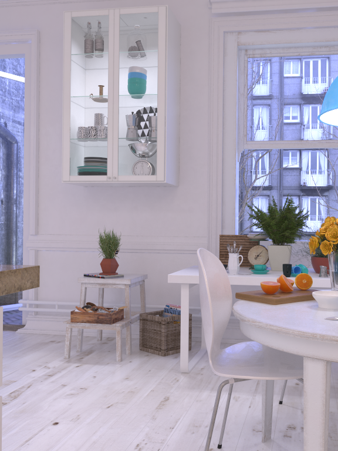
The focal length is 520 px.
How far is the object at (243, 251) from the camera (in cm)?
384.2
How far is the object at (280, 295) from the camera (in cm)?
216.3
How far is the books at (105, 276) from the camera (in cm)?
385.7
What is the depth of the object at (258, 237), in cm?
372.3
